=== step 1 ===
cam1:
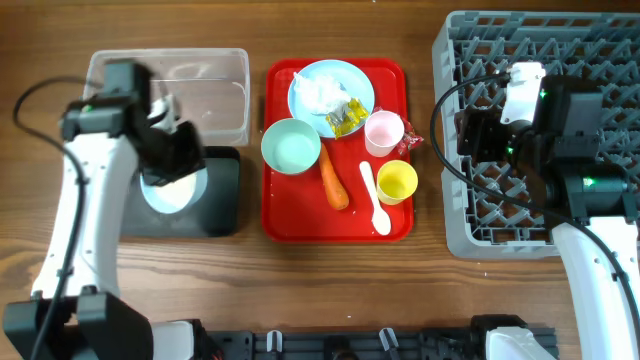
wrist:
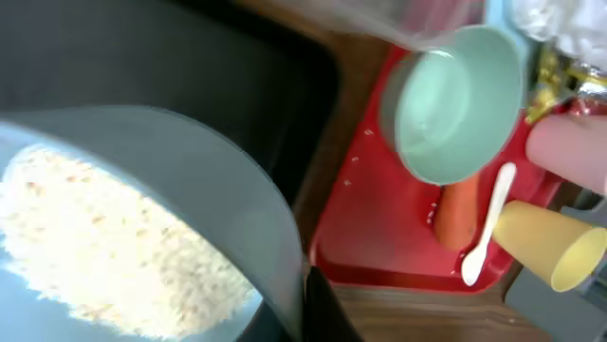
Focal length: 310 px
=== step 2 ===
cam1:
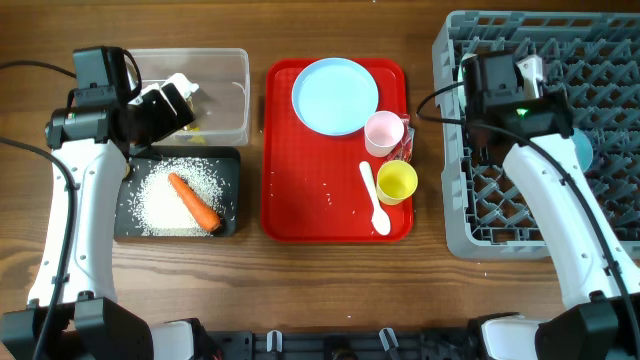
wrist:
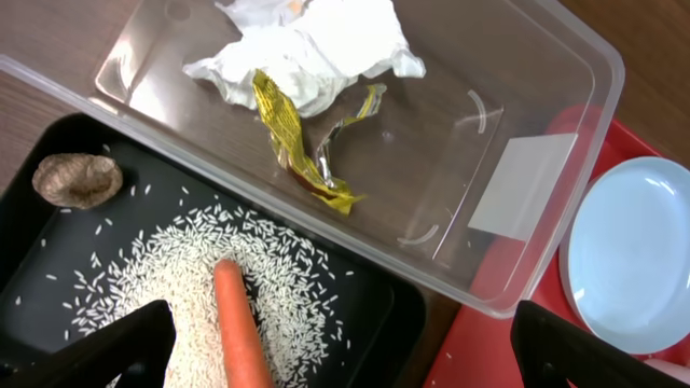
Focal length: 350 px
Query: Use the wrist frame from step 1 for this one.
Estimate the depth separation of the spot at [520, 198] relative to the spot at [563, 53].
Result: Roughly 10.8 cm.
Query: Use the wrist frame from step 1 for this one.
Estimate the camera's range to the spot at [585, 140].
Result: Roughly 28.0 cm.
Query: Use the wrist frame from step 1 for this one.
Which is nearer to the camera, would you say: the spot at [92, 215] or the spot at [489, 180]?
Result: The spot at [92, 215].
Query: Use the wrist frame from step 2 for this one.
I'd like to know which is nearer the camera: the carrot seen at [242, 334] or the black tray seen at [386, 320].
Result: The carrot.
